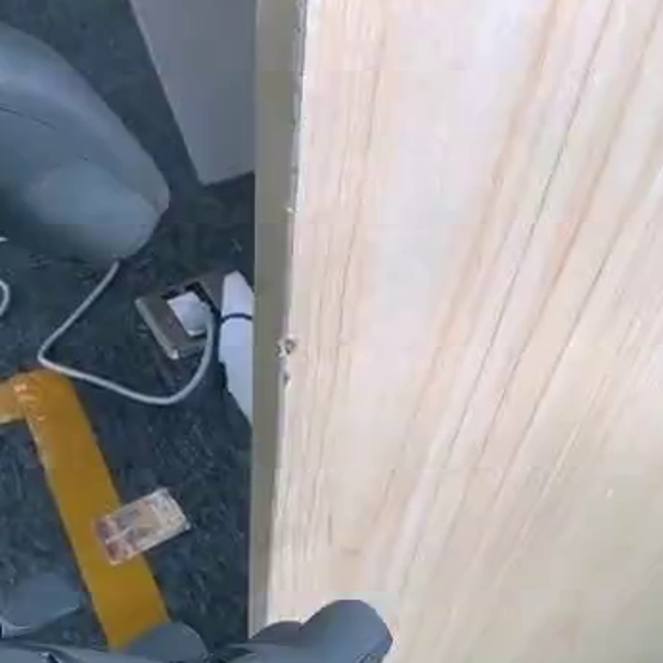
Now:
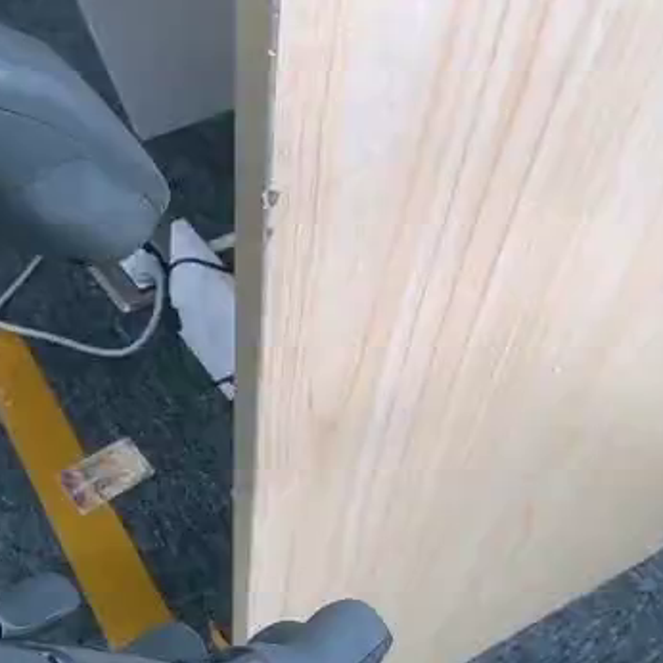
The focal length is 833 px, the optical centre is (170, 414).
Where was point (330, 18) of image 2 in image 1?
[357, 174]
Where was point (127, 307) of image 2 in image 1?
[175, 354]
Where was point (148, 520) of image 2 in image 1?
[180, 576]
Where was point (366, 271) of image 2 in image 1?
[395, 408]
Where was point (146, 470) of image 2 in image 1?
[182, 524]
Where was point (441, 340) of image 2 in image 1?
[479, 469]
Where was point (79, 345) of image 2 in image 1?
[123, 390]
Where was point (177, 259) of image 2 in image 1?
[229, 313]
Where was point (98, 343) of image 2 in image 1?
[143, 390]
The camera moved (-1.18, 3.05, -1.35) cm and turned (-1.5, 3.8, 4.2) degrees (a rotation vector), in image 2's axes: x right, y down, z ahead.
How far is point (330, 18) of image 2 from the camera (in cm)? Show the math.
In image 1: (357, 174)
Lens distortion: small
Corrected for the turn = (357, 174) rotated by (1.5, -3.8, -4.2) degrees = (282, 142)
Shift in y = 142 − 18 = 124 px
Pixels from centre = 142 − 414 = -272 px
Depth = (focal length × move down − pixels from centre × move ahead) ÷ shift = (833 × 3.05 − (-272) × (-1.35)) ÷ 124 = (2540.65 − 367.2) ÷ 124 = 2173.45 ÷ 124 = 17.5 cm
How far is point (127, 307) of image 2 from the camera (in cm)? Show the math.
In image 1: (175, 354)
Lens distortion: small
Corrected for the turn = (175, 354) rotated by (1.5, -3.8, -4.2) degrees = (114, 334)
Shift in y = 334 − 307 = 27 px
Pixels from centre = 334 − 414 = -80 px
Depth = (focal length × move down − pixels from centre × move ahead) ÷ shift = (833 × 3.05 − (-80) × (-1.35)) ÷ 27 = (2540.65 − 108) ÷ 27 = 2432.65 ÷ 27 = 90.1 cm
